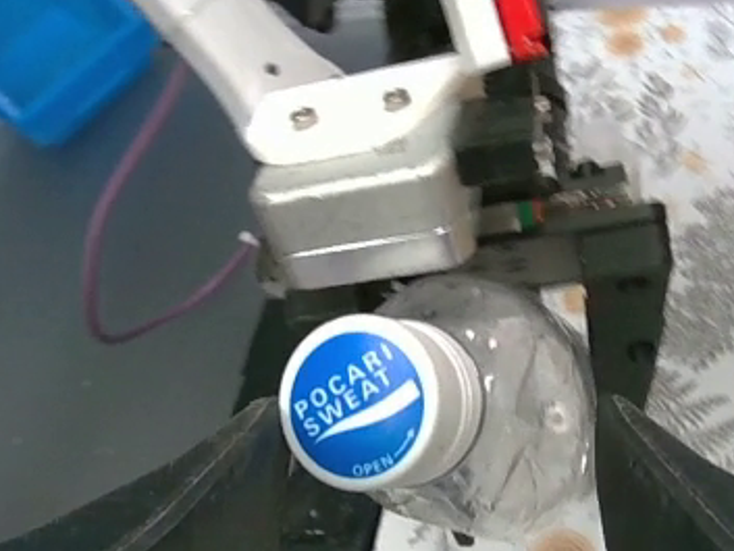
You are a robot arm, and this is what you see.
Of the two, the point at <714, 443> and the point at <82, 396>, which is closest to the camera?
point at <714, 443>

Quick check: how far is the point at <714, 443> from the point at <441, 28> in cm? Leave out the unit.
32.3

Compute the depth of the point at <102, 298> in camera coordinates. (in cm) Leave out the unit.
68.5

